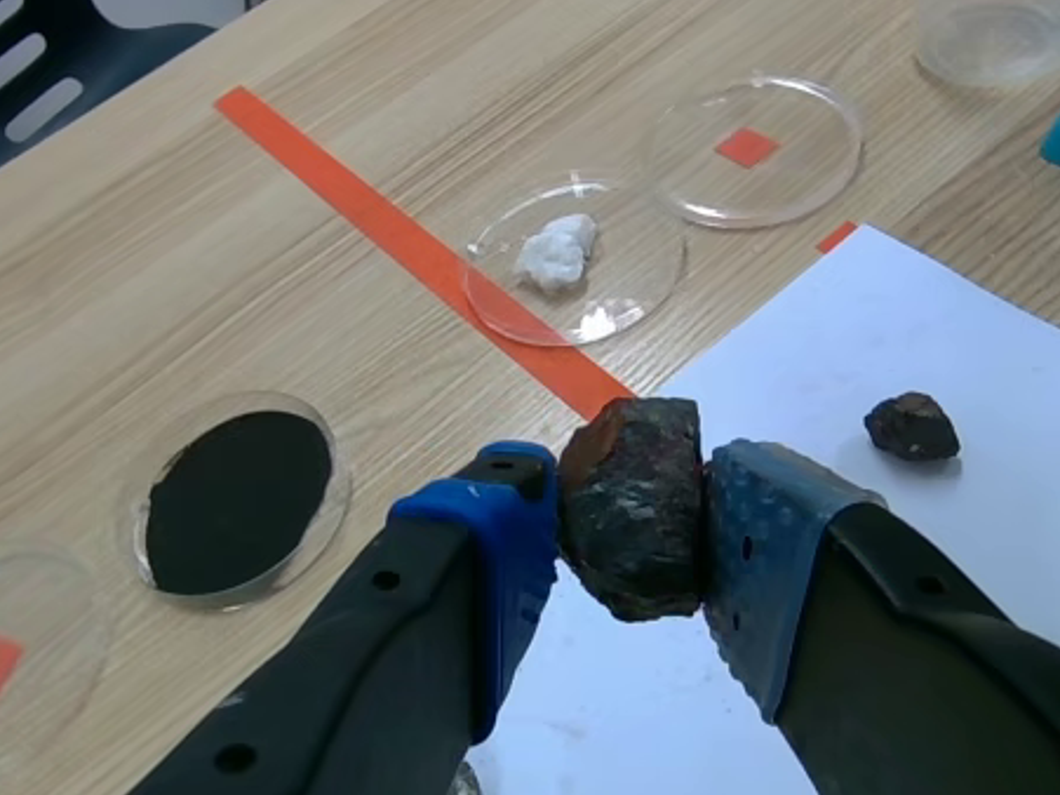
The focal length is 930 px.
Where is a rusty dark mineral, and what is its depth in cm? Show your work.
Pixel: (628, 469)
Opposite edges: (631, 401), (631, 619)
Size in the image = 619 - 401 = 218 px
Actual size ≈ 3.5 cm
Depth = focal length · actual size / size in the image = 930 · 3.5 / 218 = 14.9 cm
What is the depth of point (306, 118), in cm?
46.7
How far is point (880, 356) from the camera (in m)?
0.321
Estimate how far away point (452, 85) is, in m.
0.458
